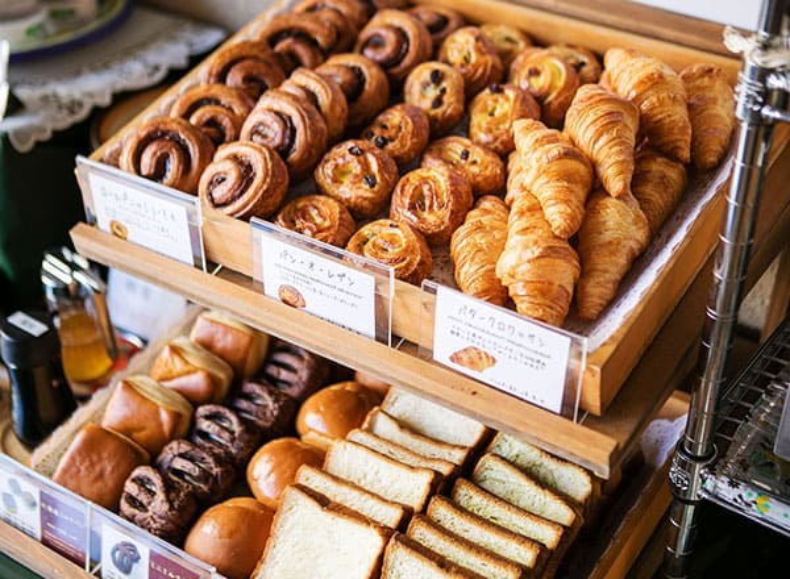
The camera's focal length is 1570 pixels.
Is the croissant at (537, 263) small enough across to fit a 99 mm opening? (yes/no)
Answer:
Yes
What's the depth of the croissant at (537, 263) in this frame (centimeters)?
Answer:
It's roughly 119.5 cm from the lens.
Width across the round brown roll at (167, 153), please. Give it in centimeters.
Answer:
It measures about 7.6 cm.
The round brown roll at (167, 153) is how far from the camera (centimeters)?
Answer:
About 135.2 cm from the camera.
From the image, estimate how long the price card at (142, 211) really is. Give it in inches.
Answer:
It comes to about 4.8 in.
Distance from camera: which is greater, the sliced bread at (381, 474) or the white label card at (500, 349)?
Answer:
Probably the sliced bread.
